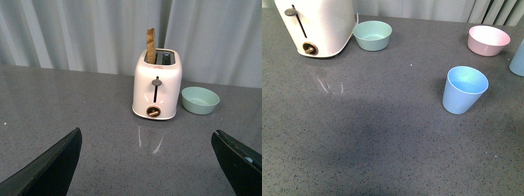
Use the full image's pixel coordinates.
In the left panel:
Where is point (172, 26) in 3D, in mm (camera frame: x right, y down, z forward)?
(157, -280, 610)

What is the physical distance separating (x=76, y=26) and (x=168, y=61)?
44.2 centimetres

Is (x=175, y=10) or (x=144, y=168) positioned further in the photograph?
(x=175, y=10)

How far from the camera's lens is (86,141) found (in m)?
0.412

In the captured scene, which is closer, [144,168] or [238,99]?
[144,168]

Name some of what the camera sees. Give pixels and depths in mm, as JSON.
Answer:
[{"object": "toaster", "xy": [157, 87], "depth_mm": 412}]

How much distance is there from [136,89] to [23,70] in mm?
666

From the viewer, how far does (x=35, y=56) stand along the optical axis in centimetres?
82.0

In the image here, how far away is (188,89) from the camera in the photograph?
23.35 inches

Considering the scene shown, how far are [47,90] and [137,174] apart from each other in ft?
1.615

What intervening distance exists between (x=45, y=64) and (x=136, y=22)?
496 millimetres

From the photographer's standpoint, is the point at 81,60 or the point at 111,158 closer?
the point at 111,158

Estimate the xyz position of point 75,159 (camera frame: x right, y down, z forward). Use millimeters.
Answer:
(-31, 33, 91)

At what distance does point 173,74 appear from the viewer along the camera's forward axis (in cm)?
40.6

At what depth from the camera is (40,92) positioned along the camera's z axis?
2.038ft

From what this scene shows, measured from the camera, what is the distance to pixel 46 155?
0.241 ft

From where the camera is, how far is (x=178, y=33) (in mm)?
639

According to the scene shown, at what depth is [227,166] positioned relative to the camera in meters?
0.087
